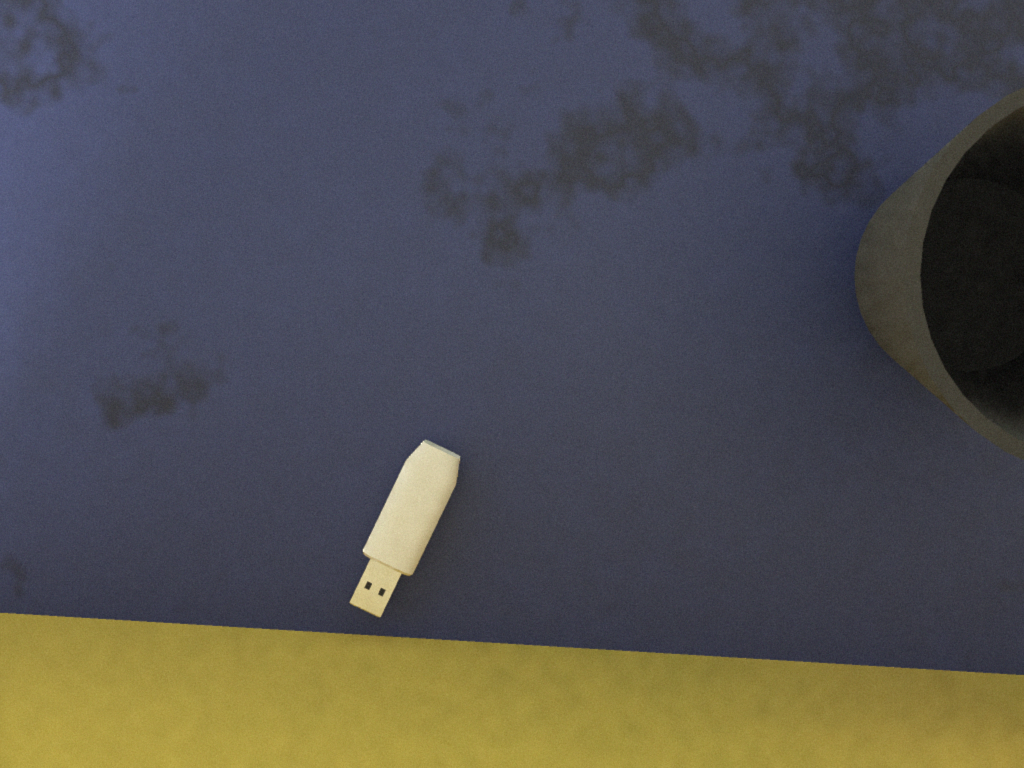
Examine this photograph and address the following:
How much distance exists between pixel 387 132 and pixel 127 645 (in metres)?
0.13

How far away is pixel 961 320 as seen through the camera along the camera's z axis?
45.6 centimetres

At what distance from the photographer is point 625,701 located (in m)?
0.41

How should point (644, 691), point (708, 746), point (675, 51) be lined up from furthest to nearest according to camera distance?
1. point (675, 51)
2. point (644, 691)
3. point (708, 746)

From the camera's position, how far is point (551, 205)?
45.9 centimetres

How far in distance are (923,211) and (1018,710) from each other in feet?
0.44

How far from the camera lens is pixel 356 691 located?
40.1 cm

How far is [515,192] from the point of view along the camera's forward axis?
459 mm

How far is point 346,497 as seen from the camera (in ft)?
1.52

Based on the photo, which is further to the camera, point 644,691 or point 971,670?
point 971,670

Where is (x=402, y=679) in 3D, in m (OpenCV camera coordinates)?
(-0.023, 0.063, 0.416)

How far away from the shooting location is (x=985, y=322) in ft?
1.50

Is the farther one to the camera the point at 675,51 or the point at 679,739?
the point at 675,51

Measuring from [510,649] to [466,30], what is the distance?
0.480 feet

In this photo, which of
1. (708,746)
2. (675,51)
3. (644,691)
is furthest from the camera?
(675,51)

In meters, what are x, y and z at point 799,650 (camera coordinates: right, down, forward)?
(0.069, 0.064, 0.464)

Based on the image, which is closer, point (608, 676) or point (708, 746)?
point (708, 746)

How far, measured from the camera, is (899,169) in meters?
0.46

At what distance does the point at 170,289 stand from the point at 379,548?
0.260ft

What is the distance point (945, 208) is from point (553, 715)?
0.16 metres

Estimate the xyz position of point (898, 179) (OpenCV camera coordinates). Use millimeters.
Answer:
(91, -48, 458)

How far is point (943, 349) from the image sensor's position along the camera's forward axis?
0.46 m

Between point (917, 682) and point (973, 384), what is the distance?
0.07 meters
